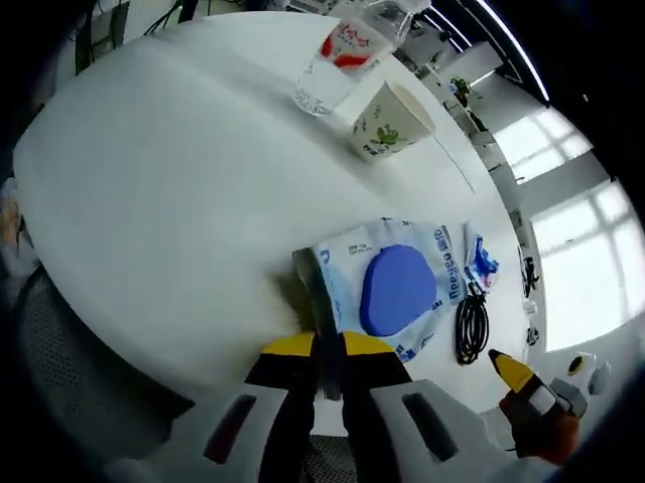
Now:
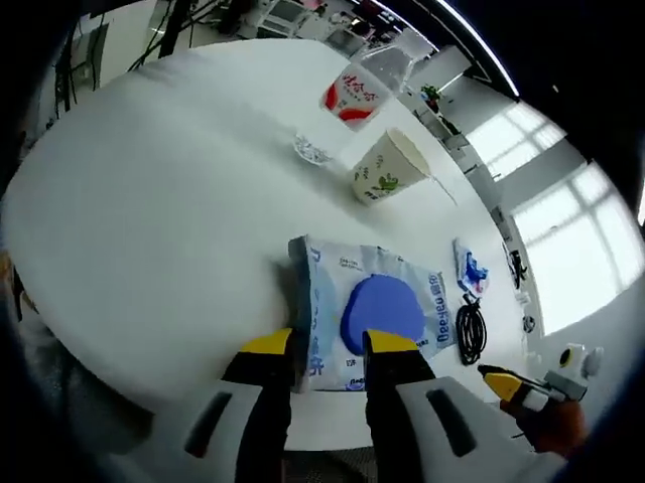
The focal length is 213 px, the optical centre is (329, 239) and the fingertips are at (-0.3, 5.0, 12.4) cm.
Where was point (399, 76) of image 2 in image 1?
[394, 24]
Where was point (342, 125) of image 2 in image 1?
[338, 73]
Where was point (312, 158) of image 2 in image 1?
[311, 109]
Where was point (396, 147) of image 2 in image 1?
[396, 98]
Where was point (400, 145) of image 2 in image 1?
[401, 97]
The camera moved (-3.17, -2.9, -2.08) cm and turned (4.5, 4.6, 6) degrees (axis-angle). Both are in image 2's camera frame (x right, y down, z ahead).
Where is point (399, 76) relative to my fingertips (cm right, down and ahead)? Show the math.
Same point in image 1: (394, 24)
Lens distortion: noticeable, but triangulation still works here
With the camera's turn undone = (394, 24) rotated by (-4.5, -4.6, -6) degrees = (352, 54)
Parallax in x = 352 - 399 = -47 px
Pixels from centre = 352 - 329 = 23 px
Depth = (focal length * move right - pixels from centre * move ahead) / parallax = (213 * (-3.17) - 23 * (-2.08)) / (-47) = (-675.21 - (-47.84)) / (-47) = -627.37 / (-47) = 13.3 cm
Right of the camera ≈ 5.9 cm
Down from the camera ≈ -13.7 cm
Offset = (right, down, depth) - fingertips = (5.9, -13.7, 13.3) - (-0.3, 5.0, 12.4) = (6.2, -18.7, 0.9) cm
Between the fingers? no
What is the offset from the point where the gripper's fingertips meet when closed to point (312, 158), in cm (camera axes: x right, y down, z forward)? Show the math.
Same point in image 1: (311, 109)
Lens distortion: too large to triangulate
Estimated depth ≈ 21.9 cm
Right of the camera ≈ -1.8 cm
Down from the camera ≈ -8.8 cm
Offset = (right, down, depth) - fingertips = (-1.8, -8.8, 21.9) - (-0.3, 5.0, 12.4) = (-1.5, -13.8, 9.5) cm
Between the fingers? no
